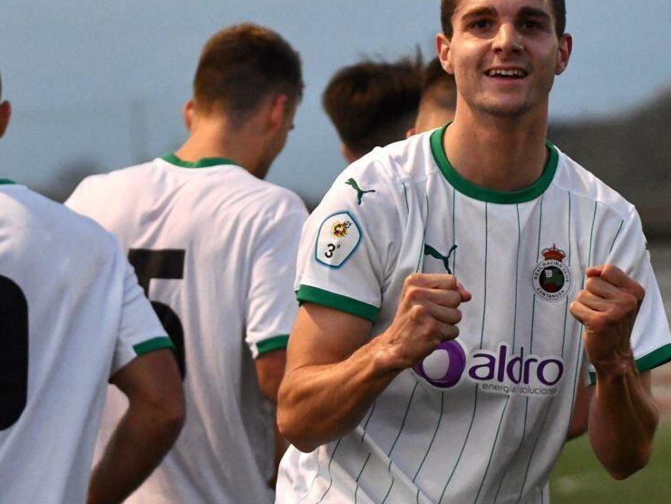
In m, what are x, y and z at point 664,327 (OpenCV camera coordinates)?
(0.81, 0.19, 8.35)

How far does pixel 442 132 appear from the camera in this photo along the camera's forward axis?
27.2 feet

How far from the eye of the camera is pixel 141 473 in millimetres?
10189

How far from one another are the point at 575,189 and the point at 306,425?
1.09 metres

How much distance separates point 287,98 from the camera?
12.0 metres

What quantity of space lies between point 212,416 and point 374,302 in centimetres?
331

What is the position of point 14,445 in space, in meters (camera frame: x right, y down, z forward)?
(-0.88, 0.53, 9.31)

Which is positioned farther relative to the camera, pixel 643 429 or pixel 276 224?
pixel 276 224

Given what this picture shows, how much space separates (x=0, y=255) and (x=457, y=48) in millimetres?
1899

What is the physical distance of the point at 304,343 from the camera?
25.2 ft

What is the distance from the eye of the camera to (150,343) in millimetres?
9829

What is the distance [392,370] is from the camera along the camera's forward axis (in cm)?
716

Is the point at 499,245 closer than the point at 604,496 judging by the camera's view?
Yes

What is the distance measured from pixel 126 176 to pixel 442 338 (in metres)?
4.46

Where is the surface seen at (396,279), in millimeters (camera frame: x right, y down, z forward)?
(141, 63, 7797)

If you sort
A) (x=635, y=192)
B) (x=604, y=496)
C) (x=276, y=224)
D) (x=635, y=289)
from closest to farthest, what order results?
(x=635, y=289) < (x=276, y=224) < (x=604, y=496) < (x=635, y=192)

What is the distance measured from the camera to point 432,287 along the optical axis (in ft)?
23.1

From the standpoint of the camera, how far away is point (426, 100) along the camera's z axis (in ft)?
36.2

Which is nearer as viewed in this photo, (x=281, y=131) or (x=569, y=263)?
(x=569, y=263)

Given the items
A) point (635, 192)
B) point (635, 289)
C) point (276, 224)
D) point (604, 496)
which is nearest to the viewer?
point (635, 289)

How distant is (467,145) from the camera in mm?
8023

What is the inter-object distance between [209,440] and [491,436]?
324 cm

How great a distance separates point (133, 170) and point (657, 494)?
24300 millimetres
